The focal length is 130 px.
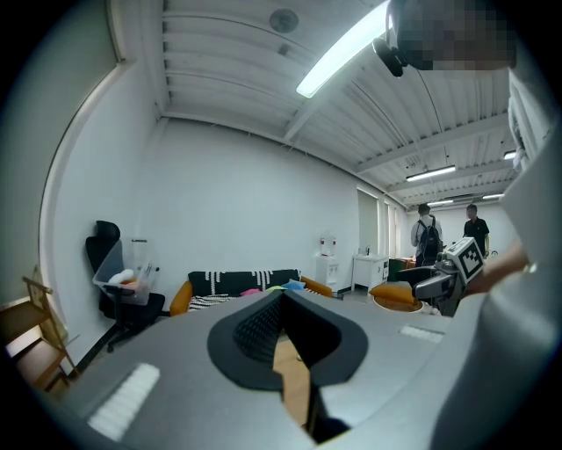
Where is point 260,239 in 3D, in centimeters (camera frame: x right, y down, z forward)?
(-28.8, 21.6, 182.8)

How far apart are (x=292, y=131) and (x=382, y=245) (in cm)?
414.5

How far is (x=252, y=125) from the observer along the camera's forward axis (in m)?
1.694

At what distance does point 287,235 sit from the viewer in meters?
2.027

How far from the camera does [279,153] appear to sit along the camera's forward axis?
82.34 inches

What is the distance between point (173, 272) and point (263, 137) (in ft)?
7.807

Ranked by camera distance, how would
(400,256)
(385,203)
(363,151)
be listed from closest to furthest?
(363,151) → (385,203) → (400,256)

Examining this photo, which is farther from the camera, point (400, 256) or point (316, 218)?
point (400, 256)

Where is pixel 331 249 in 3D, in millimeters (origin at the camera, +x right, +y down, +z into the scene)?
(852, 425, 2139)

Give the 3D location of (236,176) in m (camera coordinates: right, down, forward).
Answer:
(-0.620, -0.670, 1.746)

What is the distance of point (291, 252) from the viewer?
6.678 feet

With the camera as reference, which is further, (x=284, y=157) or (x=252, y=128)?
(x=284, y=157)

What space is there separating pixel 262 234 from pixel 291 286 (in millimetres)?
811

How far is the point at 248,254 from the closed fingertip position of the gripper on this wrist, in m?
1.724

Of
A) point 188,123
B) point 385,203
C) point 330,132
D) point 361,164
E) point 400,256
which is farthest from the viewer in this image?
point 400,256

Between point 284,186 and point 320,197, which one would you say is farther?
point 320,197

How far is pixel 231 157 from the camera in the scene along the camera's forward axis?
1.729 meters

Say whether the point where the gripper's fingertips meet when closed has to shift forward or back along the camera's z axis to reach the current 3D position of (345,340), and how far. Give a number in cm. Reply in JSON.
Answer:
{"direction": "back", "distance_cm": 6.5}

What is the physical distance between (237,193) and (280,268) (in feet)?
4.080

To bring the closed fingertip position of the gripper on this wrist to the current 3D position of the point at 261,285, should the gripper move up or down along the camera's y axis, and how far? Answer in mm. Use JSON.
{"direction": "down", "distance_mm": 761}

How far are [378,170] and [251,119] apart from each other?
310.4 cm

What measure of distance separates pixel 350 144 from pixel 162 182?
120.93 inches

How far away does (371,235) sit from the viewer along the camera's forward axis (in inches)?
130.49

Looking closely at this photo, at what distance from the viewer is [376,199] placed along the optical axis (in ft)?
12.105

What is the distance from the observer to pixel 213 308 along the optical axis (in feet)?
0.224

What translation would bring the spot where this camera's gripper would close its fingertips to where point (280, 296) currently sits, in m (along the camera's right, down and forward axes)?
(-0.008, 0.006, -0.009)

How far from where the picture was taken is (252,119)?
1.694m
